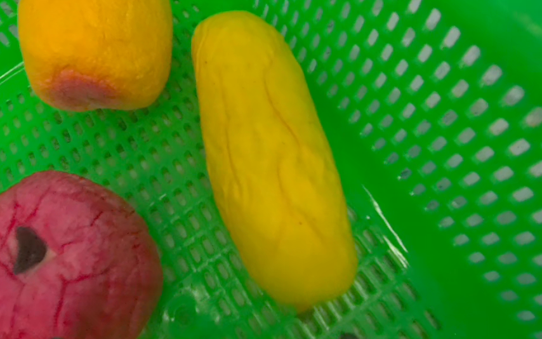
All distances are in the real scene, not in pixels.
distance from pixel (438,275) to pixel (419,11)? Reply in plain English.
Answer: Between pixel (438,275) and pixel (419,11), the distance is 10.1 centimeters.
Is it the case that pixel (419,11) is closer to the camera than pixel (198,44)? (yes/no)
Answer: yes
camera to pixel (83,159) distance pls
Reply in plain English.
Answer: Pixel (83,159) appears at a camera distance of 19.7 centimeters.
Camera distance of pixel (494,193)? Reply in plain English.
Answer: In this image, the depth of pixel (494,193) is roughly 15.9 centimeters.
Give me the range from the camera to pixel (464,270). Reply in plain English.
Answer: Pixel (464,270) has a depth from the camera of 18.3 centimeters.
